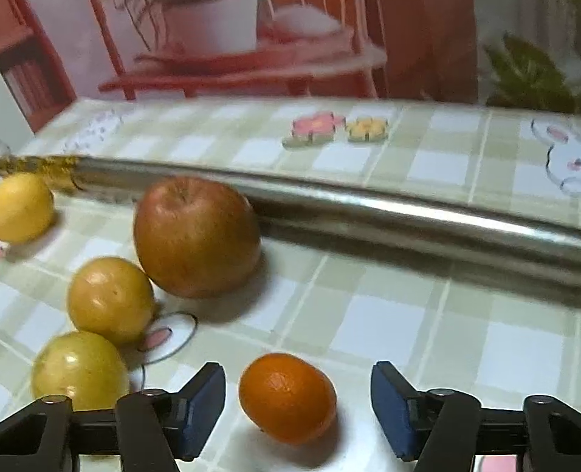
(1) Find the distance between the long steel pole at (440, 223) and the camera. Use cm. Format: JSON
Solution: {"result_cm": 20.3}
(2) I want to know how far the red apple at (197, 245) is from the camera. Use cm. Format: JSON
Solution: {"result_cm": 21.2}
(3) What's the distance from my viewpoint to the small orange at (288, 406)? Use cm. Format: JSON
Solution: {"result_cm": 14.6}
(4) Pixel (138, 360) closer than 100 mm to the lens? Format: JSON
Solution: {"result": false}
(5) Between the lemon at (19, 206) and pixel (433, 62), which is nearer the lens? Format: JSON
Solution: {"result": "lemon at (19, 206)"}
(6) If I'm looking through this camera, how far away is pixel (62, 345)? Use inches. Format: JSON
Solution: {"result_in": 7.3}
